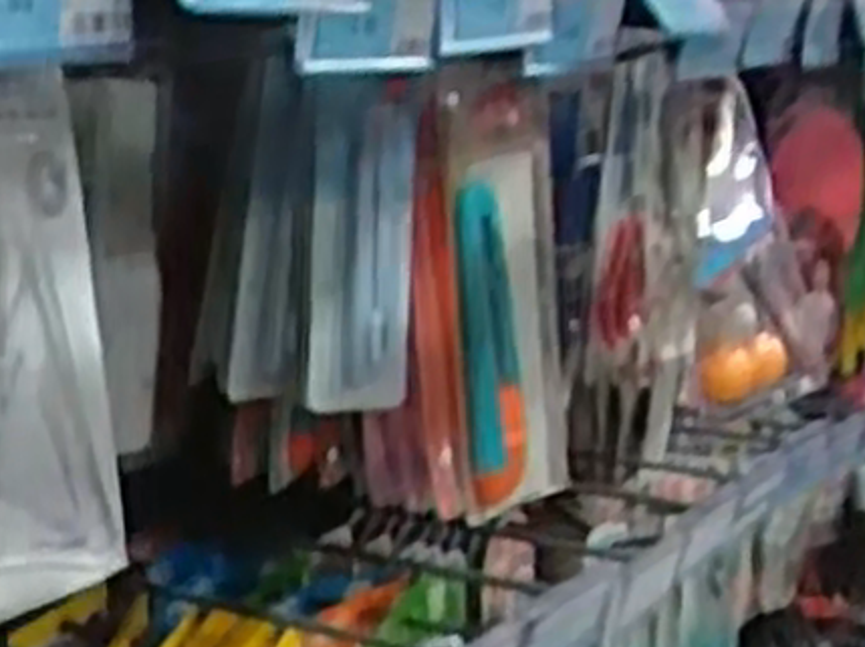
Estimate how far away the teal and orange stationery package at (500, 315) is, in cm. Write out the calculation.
Opposite edges: (487, 61), (528, 502)
Physical span ≈ 22.0 cm
Apparent span = √((528 - 487)² + (502 - 61)²) = 443 px
Focal length ≈ 1530 px
Distance from the camera = focal length · physical span / apparent span = 1530 · 22.0 / 443 = 76.0 cm
